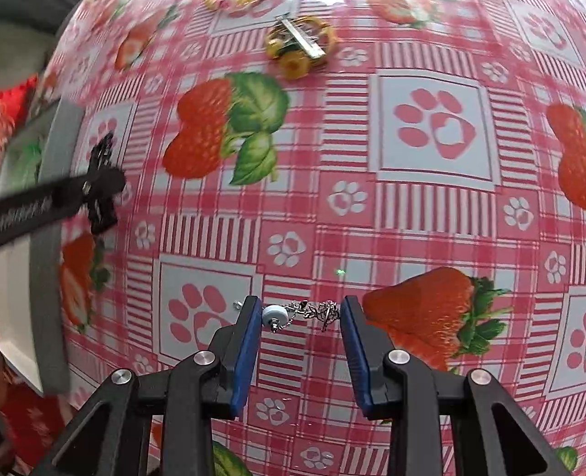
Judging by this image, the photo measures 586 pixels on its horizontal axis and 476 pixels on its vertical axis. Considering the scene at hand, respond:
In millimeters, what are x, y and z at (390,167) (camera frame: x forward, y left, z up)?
(135, -50, 36)

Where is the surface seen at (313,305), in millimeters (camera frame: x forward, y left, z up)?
(136, -10, -33)

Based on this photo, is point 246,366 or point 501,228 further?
point 501,228

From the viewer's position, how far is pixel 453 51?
5.13 inches

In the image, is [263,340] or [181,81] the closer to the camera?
[263,340]

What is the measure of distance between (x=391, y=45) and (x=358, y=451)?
245 mm

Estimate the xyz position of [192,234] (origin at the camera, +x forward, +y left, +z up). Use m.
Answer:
(0.159, 0.059, 0.002)

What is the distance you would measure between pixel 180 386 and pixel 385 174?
12.8 cm

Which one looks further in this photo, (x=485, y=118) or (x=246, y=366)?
(x=485, y=118)

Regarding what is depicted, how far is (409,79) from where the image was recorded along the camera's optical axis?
0.446 ft

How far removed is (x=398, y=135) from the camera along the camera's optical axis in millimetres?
135

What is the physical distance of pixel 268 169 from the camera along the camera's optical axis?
0.151m

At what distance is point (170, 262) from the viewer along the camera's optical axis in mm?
162

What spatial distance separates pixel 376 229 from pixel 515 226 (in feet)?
0.258

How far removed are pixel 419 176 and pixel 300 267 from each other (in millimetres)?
77

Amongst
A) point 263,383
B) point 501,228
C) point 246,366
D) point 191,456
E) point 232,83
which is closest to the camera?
point 191,456

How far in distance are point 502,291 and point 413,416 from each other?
104 mm

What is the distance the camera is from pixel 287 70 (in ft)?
0.493

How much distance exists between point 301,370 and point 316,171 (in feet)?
0.345

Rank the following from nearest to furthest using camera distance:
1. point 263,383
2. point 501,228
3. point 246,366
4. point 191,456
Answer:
point 191,456 < point 246,366 < point 501,228 < point 263,383

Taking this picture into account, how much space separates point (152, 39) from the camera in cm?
19.7

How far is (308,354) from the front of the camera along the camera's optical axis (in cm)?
13.6

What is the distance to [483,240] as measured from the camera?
120mm
